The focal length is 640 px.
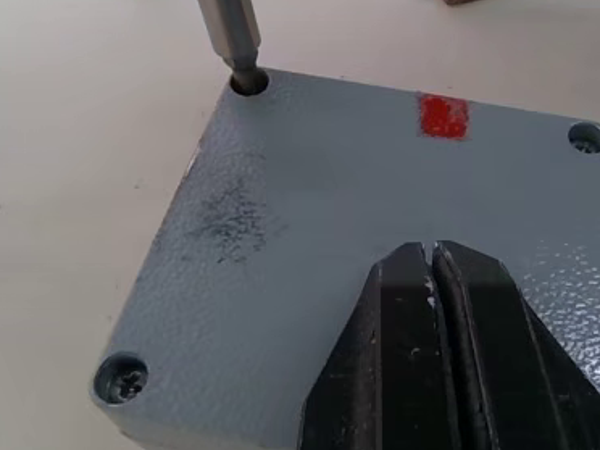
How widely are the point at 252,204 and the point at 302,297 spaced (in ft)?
0.064

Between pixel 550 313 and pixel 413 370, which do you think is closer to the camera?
pixel 413 370

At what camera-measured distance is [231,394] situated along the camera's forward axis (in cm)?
9.4

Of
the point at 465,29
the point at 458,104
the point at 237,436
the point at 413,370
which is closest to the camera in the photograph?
the point at 413,370

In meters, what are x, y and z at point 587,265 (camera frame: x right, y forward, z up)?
(0.047, 0.100, -0.007)

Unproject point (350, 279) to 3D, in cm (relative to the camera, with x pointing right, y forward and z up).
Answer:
(0.8, 10.2, -0.9)

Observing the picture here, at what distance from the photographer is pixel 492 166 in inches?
4.37

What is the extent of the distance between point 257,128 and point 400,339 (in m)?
0.059

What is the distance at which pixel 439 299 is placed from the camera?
8.5 cm

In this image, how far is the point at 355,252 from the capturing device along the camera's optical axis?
0.344 ft

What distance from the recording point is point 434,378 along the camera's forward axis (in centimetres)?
6.5

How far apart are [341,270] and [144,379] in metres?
0.034

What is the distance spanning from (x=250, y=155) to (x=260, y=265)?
2.2 centimetres

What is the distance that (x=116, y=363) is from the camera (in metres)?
0.099

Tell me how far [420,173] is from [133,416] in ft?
0.201

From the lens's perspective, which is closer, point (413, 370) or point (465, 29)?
point (413, 370)

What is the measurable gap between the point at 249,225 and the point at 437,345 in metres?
0.047

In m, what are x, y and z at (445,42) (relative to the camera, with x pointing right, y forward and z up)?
(0.048, 0.204, 0.060)

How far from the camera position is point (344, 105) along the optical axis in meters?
0.120

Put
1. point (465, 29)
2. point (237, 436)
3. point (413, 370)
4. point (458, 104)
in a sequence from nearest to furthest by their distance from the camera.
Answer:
point (413, 370) → point (237, 436) → point (458, 104) → point (465, 29)

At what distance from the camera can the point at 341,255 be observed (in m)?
0.105

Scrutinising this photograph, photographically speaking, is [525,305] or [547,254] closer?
[525,305]

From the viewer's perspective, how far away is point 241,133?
11.8cm
